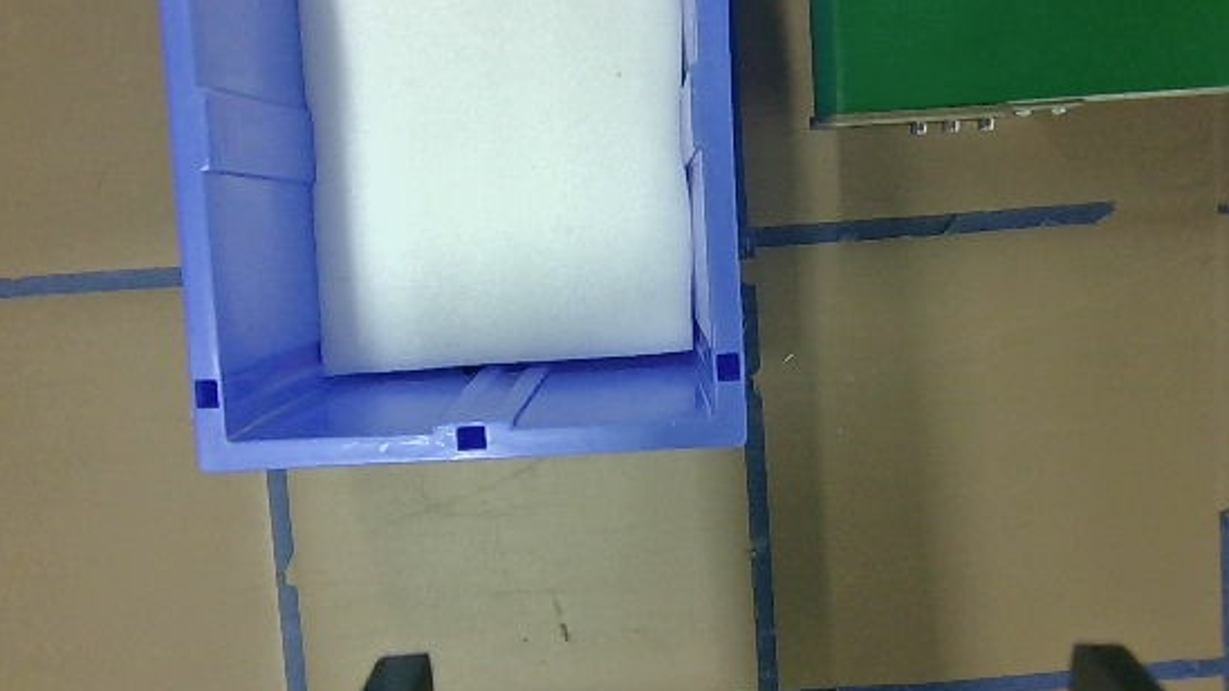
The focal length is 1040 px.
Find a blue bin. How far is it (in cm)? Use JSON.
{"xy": [270, 411], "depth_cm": 41.9}
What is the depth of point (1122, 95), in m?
0.439
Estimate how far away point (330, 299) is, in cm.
48.0
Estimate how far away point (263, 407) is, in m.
0.416
